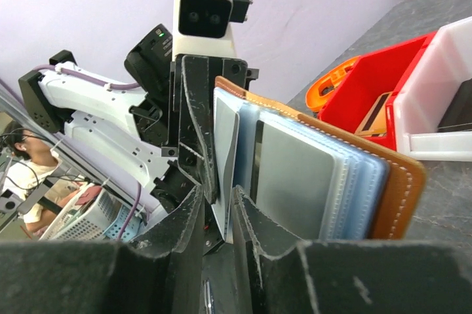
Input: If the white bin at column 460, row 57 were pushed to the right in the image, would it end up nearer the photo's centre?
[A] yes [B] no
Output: [B] no
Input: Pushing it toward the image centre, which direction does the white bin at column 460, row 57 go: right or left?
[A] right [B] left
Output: [B] left
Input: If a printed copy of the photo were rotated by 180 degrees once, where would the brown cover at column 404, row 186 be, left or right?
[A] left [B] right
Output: [A] left
